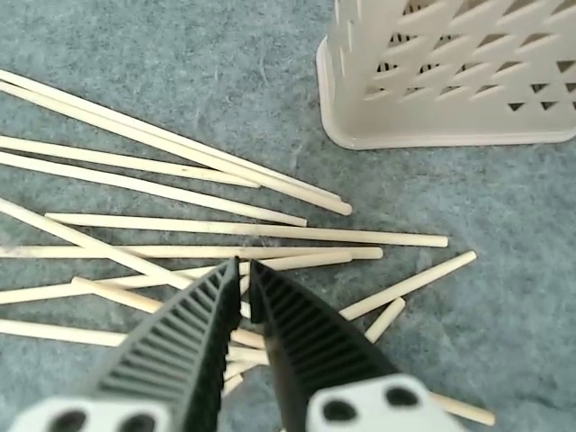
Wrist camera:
Can you estimate how far the surface at x=411, y=106 is from the surface at x=253, y=359 (cm)? No need to be exact. 13
How far into the scene is the surface at x=162, y=347, counting from the camera (cm)? No need to be exact. 9
What is the distance between the camera and the surface at x=253, y=359 (cm)? No need to be exact. 18
Need depth of the surface at x=128, y=215 from the camera. Report lengths in cm. No need to be exact. 20
